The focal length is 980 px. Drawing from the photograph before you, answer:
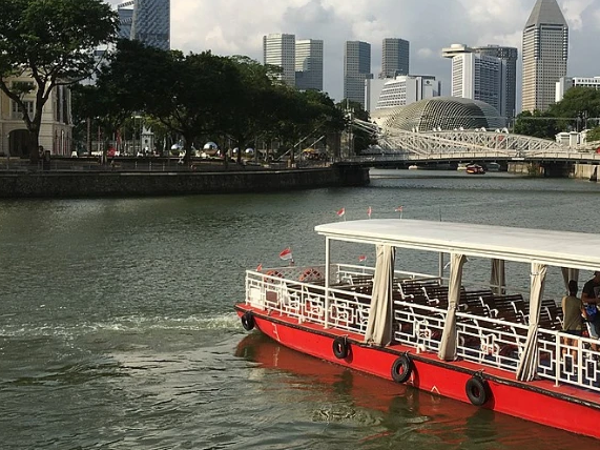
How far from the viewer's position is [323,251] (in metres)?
37.3

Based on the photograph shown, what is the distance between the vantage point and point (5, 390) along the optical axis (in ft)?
57.7

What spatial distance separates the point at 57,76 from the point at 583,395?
64825mm

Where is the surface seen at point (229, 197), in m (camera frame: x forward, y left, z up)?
(75.00, 5.32, 2.11)

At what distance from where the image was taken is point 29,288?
28.6m

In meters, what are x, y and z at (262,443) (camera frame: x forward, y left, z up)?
(14.58, 0.56, -3.24)

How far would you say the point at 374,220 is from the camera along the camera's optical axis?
63.7 ft

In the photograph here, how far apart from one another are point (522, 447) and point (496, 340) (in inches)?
80.9

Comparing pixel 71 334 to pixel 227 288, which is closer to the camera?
pixel 71 334

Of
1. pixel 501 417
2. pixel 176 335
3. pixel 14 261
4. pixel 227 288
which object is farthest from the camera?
pixel 14 261

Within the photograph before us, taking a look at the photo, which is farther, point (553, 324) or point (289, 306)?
point (289, 306)

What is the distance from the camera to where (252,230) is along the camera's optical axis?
46829 millimetres

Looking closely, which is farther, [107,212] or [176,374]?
[107,212]

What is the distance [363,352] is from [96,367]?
17.4 ft

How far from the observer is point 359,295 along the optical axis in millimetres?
18241

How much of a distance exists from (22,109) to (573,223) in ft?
137

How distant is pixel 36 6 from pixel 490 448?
201 feet

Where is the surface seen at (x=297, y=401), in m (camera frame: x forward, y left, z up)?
(16.81, 0.03, -3.02)

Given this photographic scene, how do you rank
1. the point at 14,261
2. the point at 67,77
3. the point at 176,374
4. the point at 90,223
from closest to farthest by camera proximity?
the point at 176,374, the point at 14,261, the point at 90,223, the point at 67,77

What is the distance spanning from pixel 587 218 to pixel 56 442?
47456 mm

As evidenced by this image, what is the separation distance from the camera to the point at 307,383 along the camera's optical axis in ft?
58.8

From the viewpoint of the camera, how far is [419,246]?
54.0ft

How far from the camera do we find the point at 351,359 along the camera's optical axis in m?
18.0
